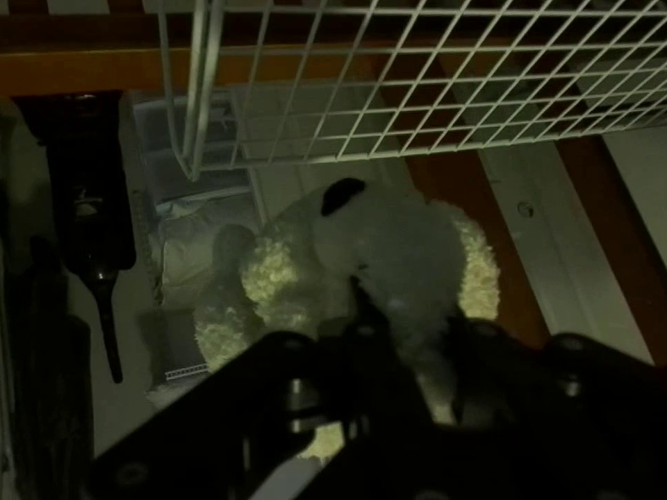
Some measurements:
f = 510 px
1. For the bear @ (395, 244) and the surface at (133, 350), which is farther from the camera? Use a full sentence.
Comparing the surface at (133, 350) and the bear @ (395, 244), the more distant object is the surface at (133, 350).
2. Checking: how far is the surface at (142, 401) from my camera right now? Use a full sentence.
The range from the camera to the surface at (142, 401) is 1.84m.
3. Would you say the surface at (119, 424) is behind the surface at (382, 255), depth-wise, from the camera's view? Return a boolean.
true
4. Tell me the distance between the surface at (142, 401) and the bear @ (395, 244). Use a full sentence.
The 3D distance between the surface at (142, 401) and the bear @ (395, 244) comes to 1.92m.
